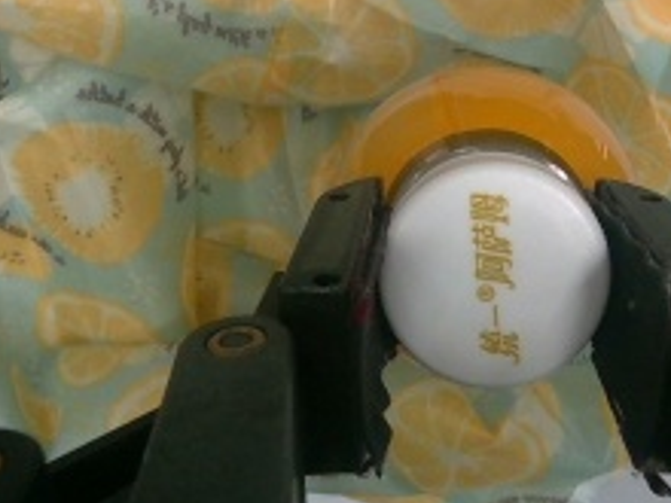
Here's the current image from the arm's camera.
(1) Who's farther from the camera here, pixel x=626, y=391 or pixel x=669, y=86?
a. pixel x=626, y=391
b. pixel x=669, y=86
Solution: b.
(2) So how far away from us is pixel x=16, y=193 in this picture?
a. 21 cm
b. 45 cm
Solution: a.
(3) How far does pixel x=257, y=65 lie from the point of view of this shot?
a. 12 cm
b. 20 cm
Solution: b.
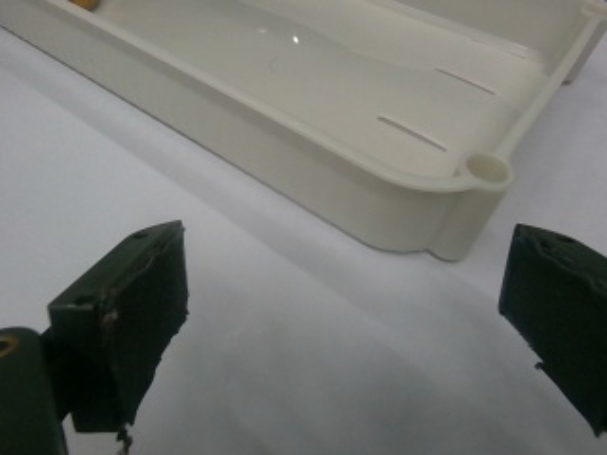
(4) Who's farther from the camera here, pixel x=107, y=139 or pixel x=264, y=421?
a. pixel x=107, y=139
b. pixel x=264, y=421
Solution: a.
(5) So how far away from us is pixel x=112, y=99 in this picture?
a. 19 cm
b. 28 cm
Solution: a.
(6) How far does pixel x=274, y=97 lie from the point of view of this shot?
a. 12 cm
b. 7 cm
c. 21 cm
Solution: c.
